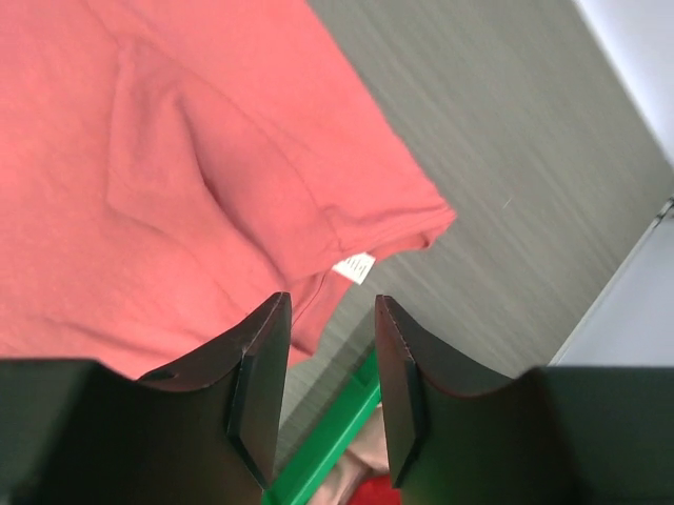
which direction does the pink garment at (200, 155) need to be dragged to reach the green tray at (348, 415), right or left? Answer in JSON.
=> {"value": "right"}
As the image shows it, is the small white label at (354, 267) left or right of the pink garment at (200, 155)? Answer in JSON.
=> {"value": "right"}
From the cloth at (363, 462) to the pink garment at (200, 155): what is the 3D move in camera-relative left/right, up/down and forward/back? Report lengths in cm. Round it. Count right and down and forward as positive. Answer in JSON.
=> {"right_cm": -13, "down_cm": -24, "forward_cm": 0}
